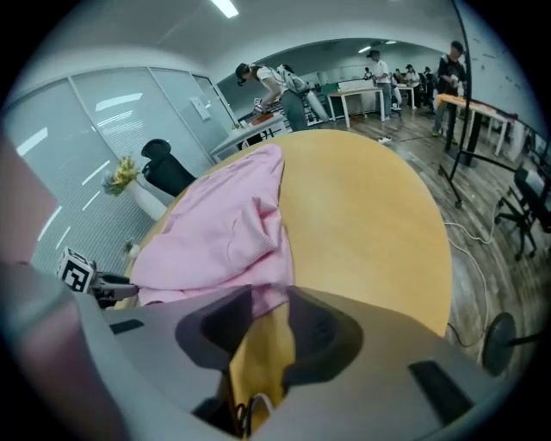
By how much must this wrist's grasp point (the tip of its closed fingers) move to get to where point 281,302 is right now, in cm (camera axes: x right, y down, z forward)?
(1.6, 2.7, 1.2)

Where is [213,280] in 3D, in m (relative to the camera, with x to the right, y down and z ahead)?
(-0.071, 0.069, 0.139)

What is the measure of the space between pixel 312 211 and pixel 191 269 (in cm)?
18.1

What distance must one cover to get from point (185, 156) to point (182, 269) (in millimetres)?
1695

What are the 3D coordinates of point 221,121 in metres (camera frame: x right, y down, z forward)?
(-1.059, -2.099, 2.201)

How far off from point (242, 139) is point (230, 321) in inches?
65.16

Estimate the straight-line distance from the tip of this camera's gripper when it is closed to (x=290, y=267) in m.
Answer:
0.03

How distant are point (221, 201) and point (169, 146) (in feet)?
2.81

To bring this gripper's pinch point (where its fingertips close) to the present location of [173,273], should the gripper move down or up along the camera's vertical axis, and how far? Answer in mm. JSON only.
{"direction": "down", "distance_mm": 22}

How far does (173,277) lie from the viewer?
154 millimetres

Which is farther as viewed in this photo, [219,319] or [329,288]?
[329,288]

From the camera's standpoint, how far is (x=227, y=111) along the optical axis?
2543 millimetres

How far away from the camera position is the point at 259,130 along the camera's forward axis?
1258 millimetres

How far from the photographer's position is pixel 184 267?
160 millimetres

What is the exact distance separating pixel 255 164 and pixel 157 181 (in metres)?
0.99

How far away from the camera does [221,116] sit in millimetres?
2242

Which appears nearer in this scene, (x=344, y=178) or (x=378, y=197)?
(x=378, y=197)

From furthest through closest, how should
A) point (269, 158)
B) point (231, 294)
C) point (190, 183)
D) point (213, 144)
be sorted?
point (213, 144)
point (190, 183)
point (269, 158)
point (231, 294)

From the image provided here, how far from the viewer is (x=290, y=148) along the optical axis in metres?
0.35

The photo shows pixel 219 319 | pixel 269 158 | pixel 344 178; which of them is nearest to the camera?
pixel 219 319

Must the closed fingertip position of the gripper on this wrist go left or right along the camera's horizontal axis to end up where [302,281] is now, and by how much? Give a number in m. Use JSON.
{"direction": "right", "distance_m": 0.035}

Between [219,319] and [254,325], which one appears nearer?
[219,319]

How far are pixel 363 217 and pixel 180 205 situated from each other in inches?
19.22

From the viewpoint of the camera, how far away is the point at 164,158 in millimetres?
613

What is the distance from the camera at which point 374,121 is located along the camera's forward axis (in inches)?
76.59

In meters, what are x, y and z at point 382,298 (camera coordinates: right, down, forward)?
(0.087, 0.060, 0.075)

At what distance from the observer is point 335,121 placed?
2685 mm
